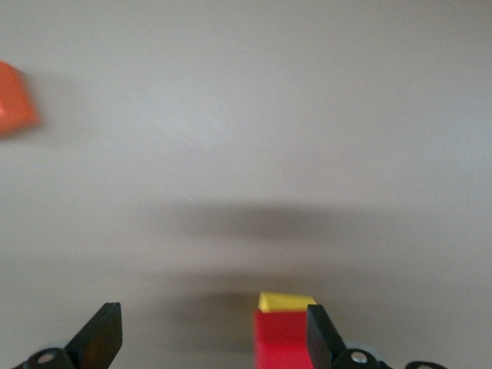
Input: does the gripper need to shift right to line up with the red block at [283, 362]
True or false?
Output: True
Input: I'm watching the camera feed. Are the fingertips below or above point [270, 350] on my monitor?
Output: Above
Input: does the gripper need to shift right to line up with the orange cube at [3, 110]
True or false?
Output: False
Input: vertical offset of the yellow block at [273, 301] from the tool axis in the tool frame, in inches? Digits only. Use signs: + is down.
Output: 2
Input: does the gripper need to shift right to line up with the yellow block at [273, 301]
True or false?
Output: True
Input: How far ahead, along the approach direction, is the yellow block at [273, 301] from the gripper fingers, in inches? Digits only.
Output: 5
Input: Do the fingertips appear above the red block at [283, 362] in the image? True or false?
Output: True
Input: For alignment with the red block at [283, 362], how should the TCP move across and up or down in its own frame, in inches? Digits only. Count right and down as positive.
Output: 2, 2
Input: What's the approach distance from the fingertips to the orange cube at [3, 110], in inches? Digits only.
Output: 3
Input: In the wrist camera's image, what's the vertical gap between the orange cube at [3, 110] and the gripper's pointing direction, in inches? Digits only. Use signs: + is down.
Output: -5
